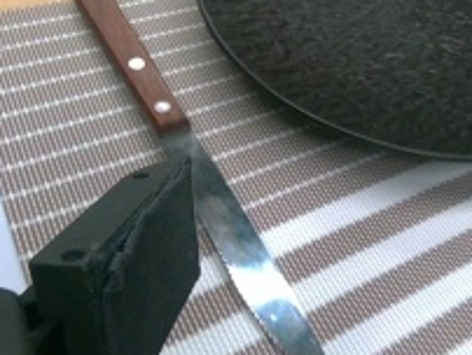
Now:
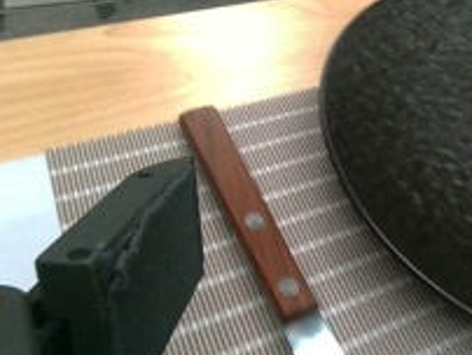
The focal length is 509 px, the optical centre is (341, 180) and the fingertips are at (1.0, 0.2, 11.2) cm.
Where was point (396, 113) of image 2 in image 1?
out of view
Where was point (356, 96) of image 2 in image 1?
out of view
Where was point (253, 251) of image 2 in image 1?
[135, 85]
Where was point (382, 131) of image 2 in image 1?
out of view
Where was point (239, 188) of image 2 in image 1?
[125, 42]
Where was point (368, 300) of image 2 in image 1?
[237, 126]
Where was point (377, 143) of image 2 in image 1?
[246, 6]
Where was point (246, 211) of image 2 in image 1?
[130, 57]
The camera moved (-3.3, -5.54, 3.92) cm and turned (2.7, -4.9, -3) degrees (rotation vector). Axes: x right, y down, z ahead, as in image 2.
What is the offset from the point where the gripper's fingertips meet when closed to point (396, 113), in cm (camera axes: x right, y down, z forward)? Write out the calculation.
Same point in image 1: out of view, so can't triangulate
Depth ≈ 21.1 cm
Right of the camera = (x − centre x) × depth / focal length = (396 − 341) × 21.1 / 509 = 2.3 cm
Down from the camera = (y − centre y) × depth / focal length = (113 − 180) × 21.1 / 509 = -2.8 cm
Offset = (right, down, depth) − fingertips = (2.3, -2.8, 21.1) − (1.0, 0.2, 11.2) = (1.3, -3.0, 9.9) cm
Would the fingertips close on that exact spot? no
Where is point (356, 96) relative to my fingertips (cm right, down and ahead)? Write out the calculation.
Same point in image 1: out of view, so can't triangulate
Depth ≈ 20.6 cm
Right of the camera = (x − centre x) × depth / focal length = (356 − 341) × 20.6 / 509 = 0.6 cm
Down from the camera = (y − centre y) × depth / focal length = (96 − 180) × 20.6 / 509 = -3.4 cm
Offset = (right, down, depth) − fingertips = (0.6, -3.4, 20.6) − (1.0, 0.2, 11.2) = (-0.4, -3.6, 9.4) cm
Would the fingertips close on that exact spot? no
